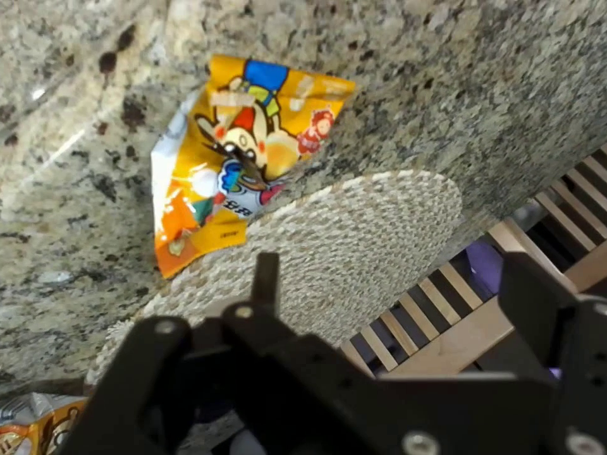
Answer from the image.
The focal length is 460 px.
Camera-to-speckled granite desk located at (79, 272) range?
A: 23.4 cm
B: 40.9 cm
A: 23.4 cm
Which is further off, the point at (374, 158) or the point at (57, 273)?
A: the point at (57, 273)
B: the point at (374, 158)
B: the point at (374, 158)
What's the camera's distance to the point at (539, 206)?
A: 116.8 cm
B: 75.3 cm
A: 116.8 cm
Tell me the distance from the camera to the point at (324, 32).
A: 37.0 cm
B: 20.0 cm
B: 20.0 cm
